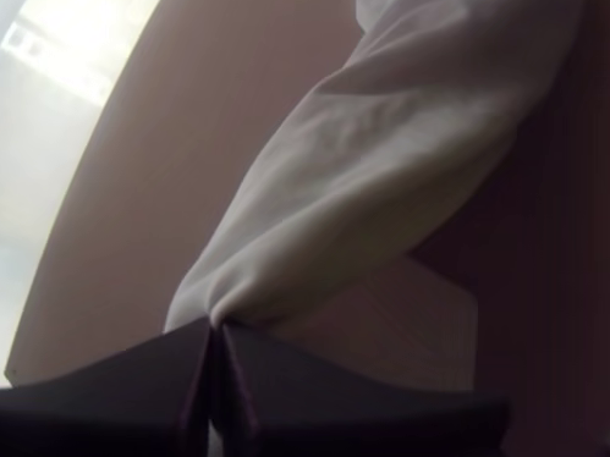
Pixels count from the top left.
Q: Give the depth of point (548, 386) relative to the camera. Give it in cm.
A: 24.5 cm
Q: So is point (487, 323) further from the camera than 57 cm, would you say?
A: no
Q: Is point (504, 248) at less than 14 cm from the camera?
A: no
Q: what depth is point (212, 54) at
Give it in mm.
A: 456 mm
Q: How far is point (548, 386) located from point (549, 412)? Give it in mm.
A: 19 mm
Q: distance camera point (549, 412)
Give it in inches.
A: 9.4 in
